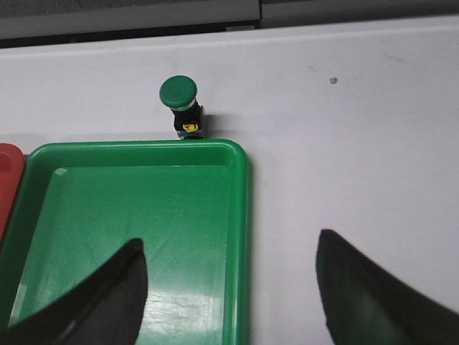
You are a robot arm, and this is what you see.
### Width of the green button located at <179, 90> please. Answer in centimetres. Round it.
4 cm

